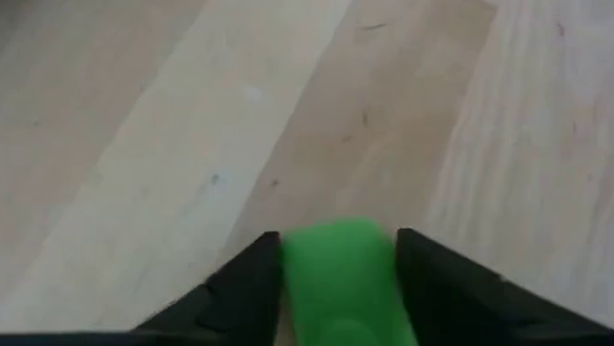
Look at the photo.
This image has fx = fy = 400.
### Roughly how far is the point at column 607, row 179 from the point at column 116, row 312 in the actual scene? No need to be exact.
approximately 0.13 metres

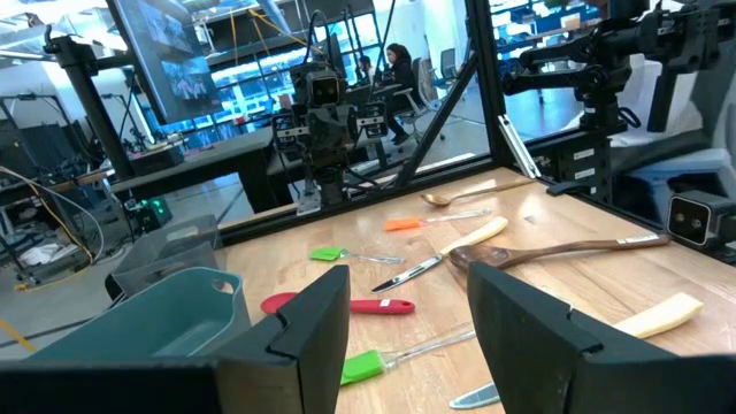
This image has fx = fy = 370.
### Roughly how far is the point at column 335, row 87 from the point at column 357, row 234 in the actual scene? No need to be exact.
approximately 0.24 metres

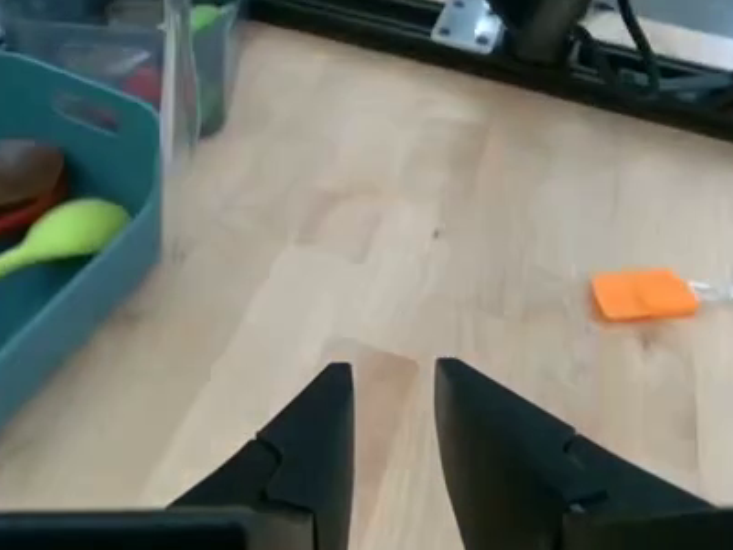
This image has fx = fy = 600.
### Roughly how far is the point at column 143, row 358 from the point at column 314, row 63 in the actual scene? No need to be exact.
approximately 0.29 metres

